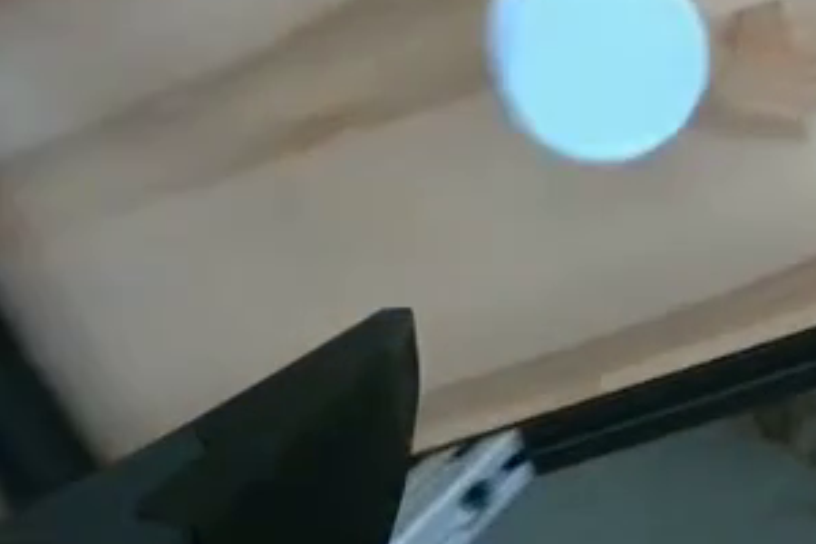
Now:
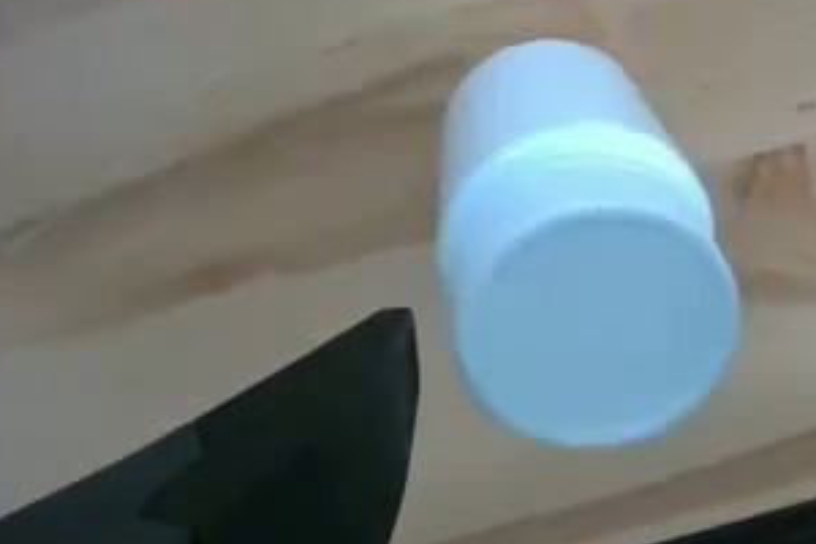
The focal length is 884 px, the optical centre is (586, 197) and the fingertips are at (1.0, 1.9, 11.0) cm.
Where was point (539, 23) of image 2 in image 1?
out of view
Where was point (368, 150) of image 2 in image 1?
[431, 18]
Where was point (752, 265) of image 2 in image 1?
[744, 107]
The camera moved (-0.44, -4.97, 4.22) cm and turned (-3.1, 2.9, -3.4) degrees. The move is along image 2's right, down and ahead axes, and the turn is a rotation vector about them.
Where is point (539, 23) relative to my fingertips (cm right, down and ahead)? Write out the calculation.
In image 1: out of view, so can't triangulate
Depth by eye ≈ 16.6 cm
Right of the camera = (x − centre x) × depth / focal length = (539 − 586) × 16.6 / 884 = -0.9 cm
Down from the camera = (y − centre y) × depth / focal length = (23 − 197) × 16.6 / 884 = -3.3 cm
Offset = (right, down, depth) − fingertips = (-0.9, -3.3, 16.6) − (1.0, 1.9, 11.0) = (-1.9, -5.2, 5.6) cm
Between the fingers? no
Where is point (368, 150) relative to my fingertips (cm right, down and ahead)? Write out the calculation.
In image 1: (431, 18)
Lens distortion: small
Without the rotation = (431, 18) rotated by (3.1, -2.9, 3.4) degrees = (395, -45)
Shift in y = -45 − 150 = -195 px
Pixels from centre = -45 − 197 = -242 px
Depth = (focal length × move down − pixels from centre × move ahead) / shift = (884 × (-4.97) − (-242) × 4.22) / (-195) = (-4393.48 − (-1021.24)) / (-195) = -3372.24 / (-195) = 17.3 cm
Right of the camera = (x − centre x) × depth / focal length = (368 − 586) × 17.3 / 884 = -4.3 cm
Down from the camera = (y − centre y) × depth / focal length = (150 − 197) × 17.3 / 884 = -0.9 cm
Offset = (right, down, depth) − fingertips = (-4.3, -0.9, 17.3) − (1.0, 1.9, 11.0) = (-5.3, -2.8, 6.3) cm
Between the fingers? no
